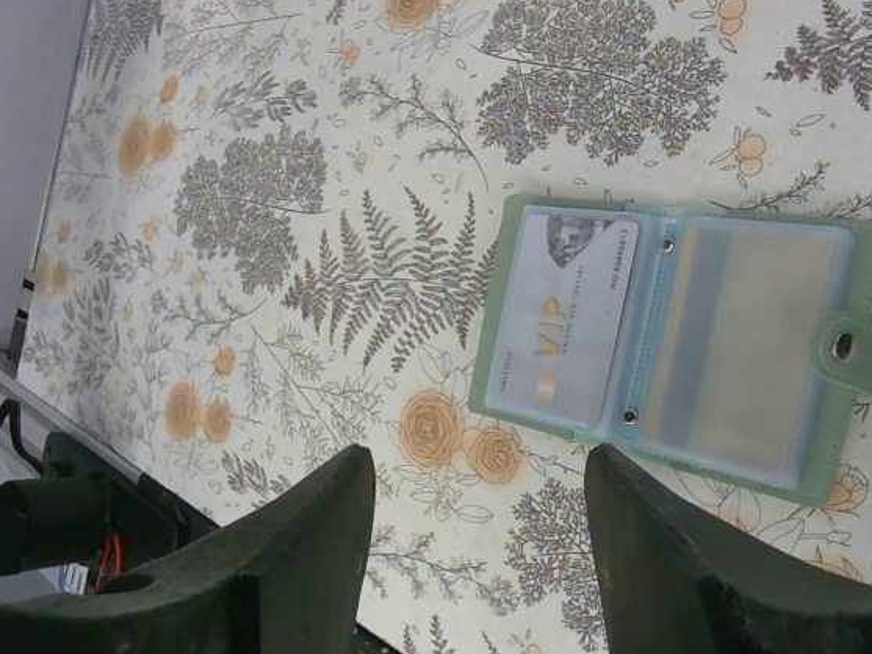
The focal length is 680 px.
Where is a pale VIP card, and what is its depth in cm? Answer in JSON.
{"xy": [561, 318], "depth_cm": 29.3}
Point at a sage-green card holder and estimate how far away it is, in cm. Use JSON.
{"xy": [684, 344], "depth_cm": 26.2}
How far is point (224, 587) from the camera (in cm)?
7.3
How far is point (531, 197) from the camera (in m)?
0.313
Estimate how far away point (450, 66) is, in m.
0.350
